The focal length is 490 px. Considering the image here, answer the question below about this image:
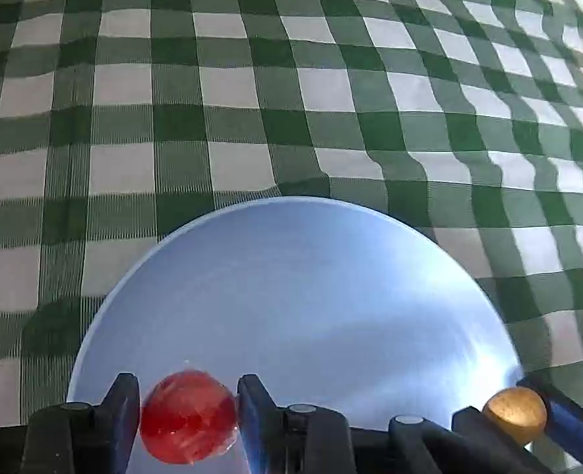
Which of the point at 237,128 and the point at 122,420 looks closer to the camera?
the point at 122,420

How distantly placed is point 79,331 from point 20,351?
27mm

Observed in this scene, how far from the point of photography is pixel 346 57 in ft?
1.02

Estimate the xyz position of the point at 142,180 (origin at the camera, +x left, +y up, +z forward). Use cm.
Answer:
(7.3, 2.8, 23.3)

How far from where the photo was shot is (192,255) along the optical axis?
199 millimetres

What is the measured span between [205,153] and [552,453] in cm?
24.5

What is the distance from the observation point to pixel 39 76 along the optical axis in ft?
0.82

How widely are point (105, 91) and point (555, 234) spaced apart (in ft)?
0.95

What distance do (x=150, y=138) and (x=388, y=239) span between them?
0.13m

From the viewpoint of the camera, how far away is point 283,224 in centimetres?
21.8

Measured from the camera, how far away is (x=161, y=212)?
227 millimetres

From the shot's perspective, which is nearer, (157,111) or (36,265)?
(36,265)

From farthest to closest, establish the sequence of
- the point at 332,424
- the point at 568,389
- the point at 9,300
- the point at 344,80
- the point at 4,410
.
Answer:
the point at 344,80, the point at 568,389, the point at 9,300, the point at 4,410, the point at 332,424

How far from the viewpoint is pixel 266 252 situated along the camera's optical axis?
215 millimetres

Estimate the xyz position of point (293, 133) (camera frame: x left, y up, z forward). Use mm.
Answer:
(-2, 58, 272)

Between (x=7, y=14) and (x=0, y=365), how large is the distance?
24.4cm

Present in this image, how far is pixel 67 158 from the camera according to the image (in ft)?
0.75

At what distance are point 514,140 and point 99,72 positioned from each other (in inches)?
10.82

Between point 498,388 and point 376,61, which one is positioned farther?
point 376,61

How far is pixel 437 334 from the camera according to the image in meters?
0.22

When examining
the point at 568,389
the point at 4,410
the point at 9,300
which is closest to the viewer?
the point at 4,410

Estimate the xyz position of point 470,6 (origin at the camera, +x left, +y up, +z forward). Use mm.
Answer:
(-171, 207, 391)

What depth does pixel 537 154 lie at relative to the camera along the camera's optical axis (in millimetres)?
317
